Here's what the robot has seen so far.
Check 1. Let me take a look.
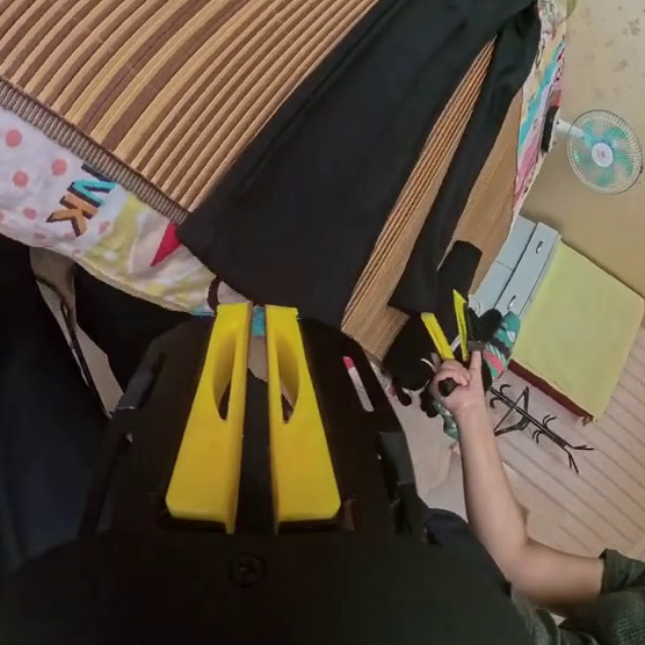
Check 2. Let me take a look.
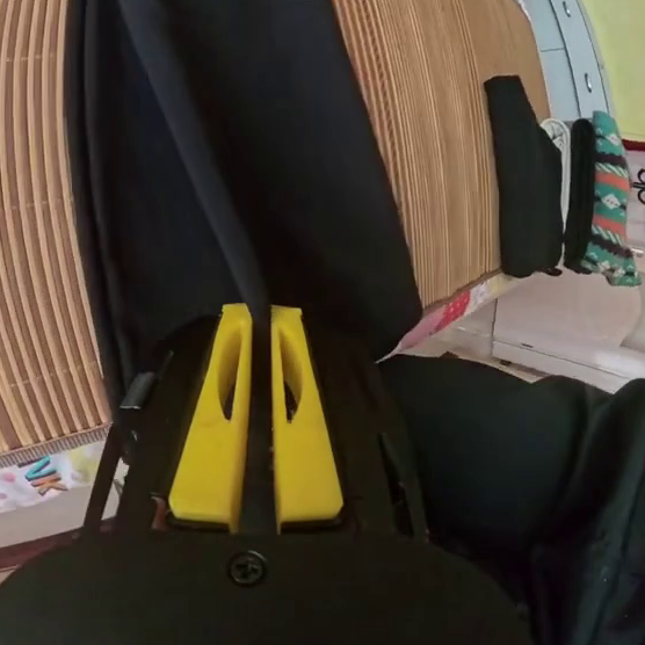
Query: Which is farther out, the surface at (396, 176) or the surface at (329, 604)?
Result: the surface at (396, 176)
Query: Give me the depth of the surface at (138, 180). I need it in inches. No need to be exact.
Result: 6 inches
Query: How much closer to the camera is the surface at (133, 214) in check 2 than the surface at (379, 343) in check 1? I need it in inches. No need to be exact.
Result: 21 inches
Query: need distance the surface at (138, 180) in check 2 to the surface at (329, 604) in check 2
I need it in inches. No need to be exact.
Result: 8 inches
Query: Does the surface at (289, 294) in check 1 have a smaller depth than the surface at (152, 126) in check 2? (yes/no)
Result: no
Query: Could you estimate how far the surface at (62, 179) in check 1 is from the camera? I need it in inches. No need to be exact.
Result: 5 inches
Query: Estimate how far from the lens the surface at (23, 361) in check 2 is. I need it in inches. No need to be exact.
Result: 5 inches
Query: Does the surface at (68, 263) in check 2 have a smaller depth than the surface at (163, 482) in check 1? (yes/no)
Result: no
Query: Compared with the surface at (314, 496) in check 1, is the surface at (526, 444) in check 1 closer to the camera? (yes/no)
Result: no
